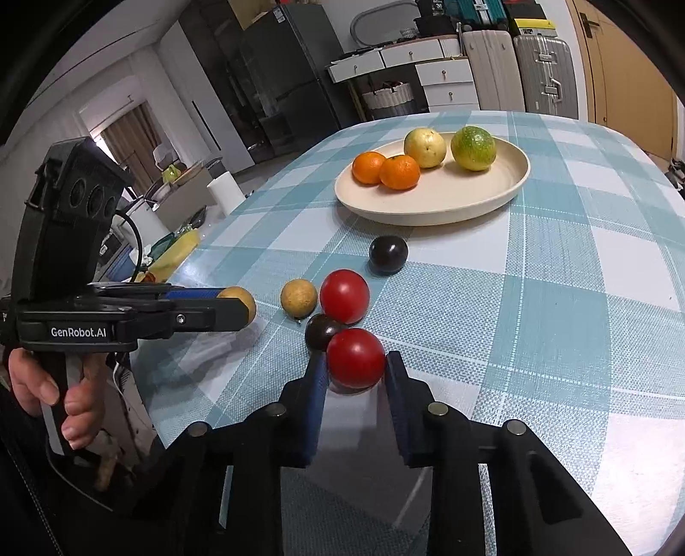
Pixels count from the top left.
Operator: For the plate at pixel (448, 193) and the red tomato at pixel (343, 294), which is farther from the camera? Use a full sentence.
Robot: Measured from the camera, the farther of the plate at pixel (448, 193) and the red tomato at pixel (343, 294) is the plate.
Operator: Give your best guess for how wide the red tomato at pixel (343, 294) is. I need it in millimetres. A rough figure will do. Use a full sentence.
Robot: The span of the red tomato at pixel (343, 294) from edge to edge is 30 mm.
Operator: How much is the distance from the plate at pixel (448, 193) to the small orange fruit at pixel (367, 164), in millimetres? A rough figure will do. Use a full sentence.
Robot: In the real scene, the plate at pixel (448, 193) and the small orange fruit at pixel (367, 164) are separated by 93 mm, point to point.
